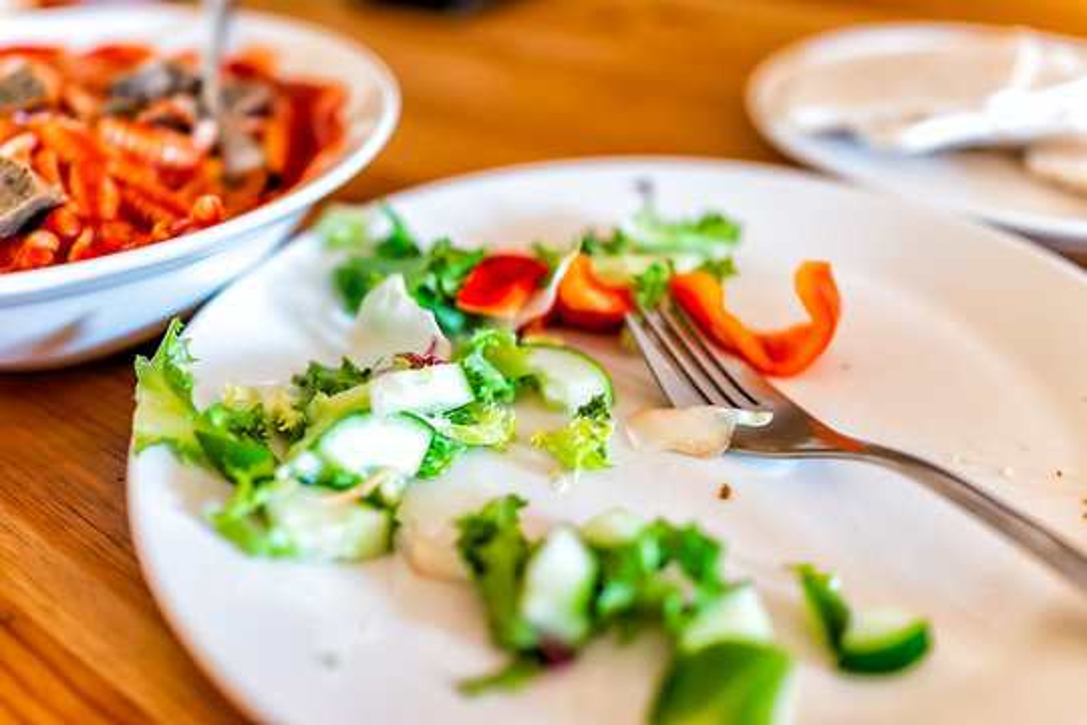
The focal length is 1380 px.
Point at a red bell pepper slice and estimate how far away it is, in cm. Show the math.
Position in the image: (767, 343)
Opposite edges: (673, 297), (836, 327)
Apparent size = √((836 - 673)² + (327 - 297)²) = 166 px
Actual size ≈ 4.4 cm
Distance from the camera = focal length · actual size / apparent size = 1380 · 4.4 / 166 = 36.6 cm
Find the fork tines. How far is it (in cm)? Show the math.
Position in the image: (693, 363)
Opposite edges: (627, 317), (763, 407)
Apparent size = √((763 - 627)² + (407 - 317)²) = 163 px
Actual size ≈ 4.2 cm
Distance from the camera = focal length · actual size / apparent size = 1380 · 4.2 / 163 = 35.6 cm
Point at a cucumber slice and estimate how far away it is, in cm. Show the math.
Position in the image: (363, 450)
Opposite edges: (290, 466), (431, 433)
Apparent size = √((431 - 290)² + (466 - 433)²) = 145 px
Actual size ≈ 3.2 cm
Distance from the camera = focal length · actual size / apparent size = 1380 · 3.2 / 145 = 30.5 cm
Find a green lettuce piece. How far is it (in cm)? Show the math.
Position in the image: (417, 274)
Opposite edges: (351, 256), (482, 319)
Apparent size = √((482 - 351)² + (319 - 256)²) = 145 px
Actual size ≈ 4.0 cm
Distance from the camera = focal length · actual size / apparent size = 1380 · 4.0 / 145 = 38.1 cm
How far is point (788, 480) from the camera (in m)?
0.324
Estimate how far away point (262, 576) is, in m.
0.291
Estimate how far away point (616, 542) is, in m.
0.286
